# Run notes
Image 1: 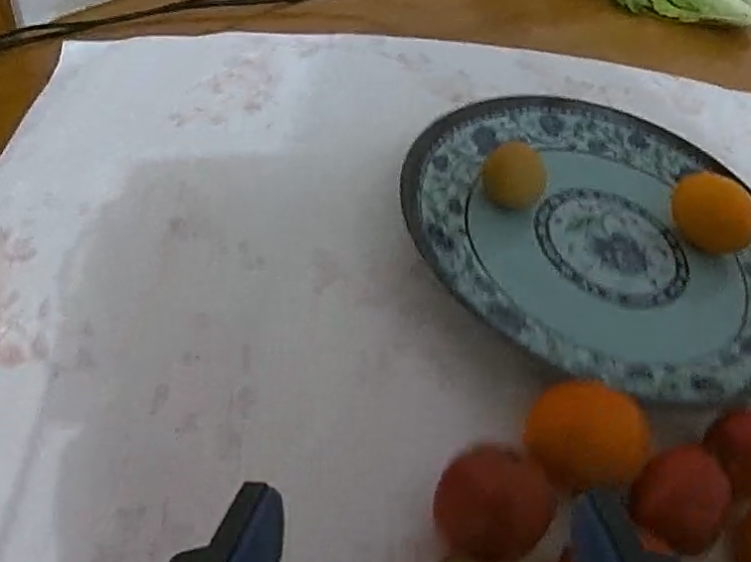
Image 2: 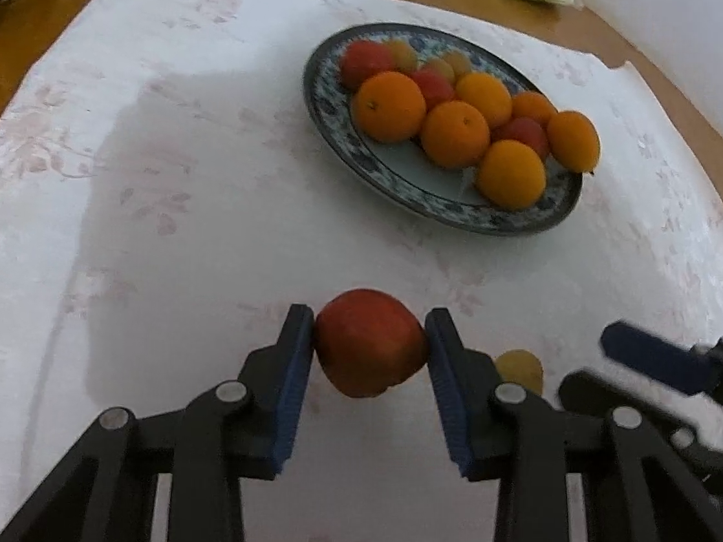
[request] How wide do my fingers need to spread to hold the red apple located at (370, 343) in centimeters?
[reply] 3.1 centimeters
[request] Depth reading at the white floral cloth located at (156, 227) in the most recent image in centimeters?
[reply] 15.1 centimeters
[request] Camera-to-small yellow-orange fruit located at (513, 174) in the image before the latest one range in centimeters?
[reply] 22.8 centimeters
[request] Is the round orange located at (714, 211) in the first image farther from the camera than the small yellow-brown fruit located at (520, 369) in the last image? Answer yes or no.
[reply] yes
